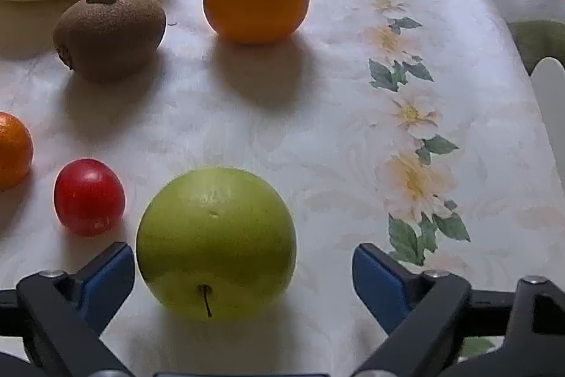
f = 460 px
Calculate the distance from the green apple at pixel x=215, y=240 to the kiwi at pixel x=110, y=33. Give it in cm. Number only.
12.5

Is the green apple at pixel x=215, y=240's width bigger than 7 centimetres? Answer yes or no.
no

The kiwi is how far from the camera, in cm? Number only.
21.0

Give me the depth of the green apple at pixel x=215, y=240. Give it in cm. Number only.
13.2

